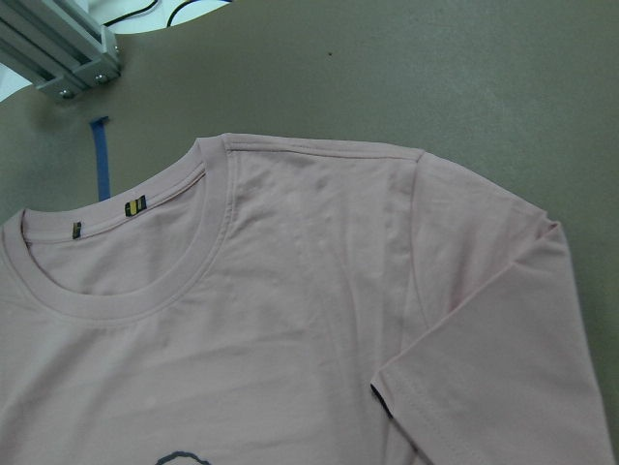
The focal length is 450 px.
In three-dimensional space, how far apart are the spot at (x=70, y=160) and the spot at (x=397, y=272)?
1. 12.3 centimetres
2. 5.7 centimetres
3. 2.7 centimetres
4. 26.5 centimetres

4

Please tell me the depth of the spot at (x=70, y=160) as seen from the camera.
1. 20.1 centimetres
2. 34.6 centimetres
3. 6.7 centimetres
4. 11.6 centimetres

2

What is the true 3D distance from the spot at (x=70, y=105) to the spot at (x=276, y=411)?
1. 28.7 centimetres
2. 54.8 centimetres
3. 15.0 centimetres
4. 7.8 centimetres

1

Please identify which of the spot at (x=53, y=230) and the spot at (x=276, y=411) is nearest the camera.
1. the spot at (x=276, y=411)
2. the spot at (x=53, y=230)

1

